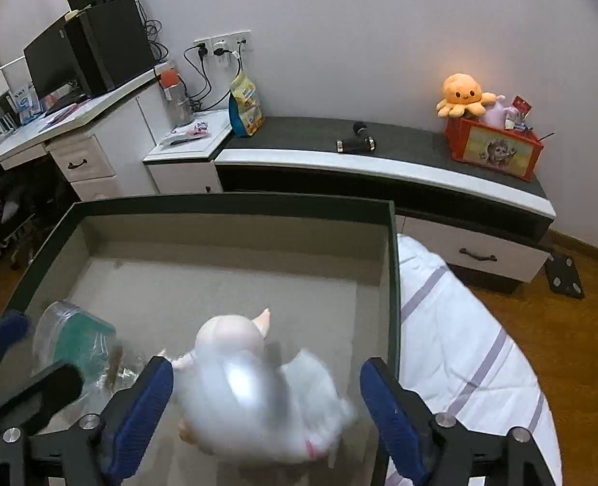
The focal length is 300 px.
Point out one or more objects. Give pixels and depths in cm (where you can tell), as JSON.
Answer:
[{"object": "tray", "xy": [391, 292], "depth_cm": 14.8}, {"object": "doll", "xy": [227, 335], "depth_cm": 13.9}, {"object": "striped white bedsheet", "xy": [463, 340], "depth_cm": 16.6}, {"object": "white figurine", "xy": [261, 413]}, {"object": "orange plush", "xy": [463, 95], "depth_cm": 73.9}, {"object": "low black-topped cabinet", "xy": [407, 142], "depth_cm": 94.5}]

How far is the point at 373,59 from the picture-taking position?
889 millimetres

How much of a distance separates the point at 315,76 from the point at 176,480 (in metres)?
1.168

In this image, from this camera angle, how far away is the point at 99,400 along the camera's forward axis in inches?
5.31

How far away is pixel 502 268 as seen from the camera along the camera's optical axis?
2.963ft

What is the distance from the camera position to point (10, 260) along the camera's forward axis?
1.347 m

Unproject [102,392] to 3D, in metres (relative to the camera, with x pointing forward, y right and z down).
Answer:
(0.139, -0.123, 0.091)

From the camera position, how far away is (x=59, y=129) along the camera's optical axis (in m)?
0.707

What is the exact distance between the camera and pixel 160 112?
1.024 meters

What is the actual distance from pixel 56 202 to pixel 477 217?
2.002 meters

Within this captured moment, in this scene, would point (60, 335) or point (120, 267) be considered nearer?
point (60, 335)

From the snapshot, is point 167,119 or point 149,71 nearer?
point 149,71

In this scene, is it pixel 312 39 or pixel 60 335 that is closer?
pixel 60 335

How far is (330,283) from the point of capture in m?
0.205

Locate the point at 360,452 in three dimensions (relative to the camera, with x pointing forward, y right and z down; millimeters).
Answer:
(126, 36, 108)

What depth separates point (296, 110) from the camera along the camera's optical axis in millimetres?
1112

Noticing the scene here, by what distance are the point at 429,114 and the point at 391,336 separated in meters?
1.101

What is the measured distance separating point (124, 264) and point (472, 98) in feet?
3.240
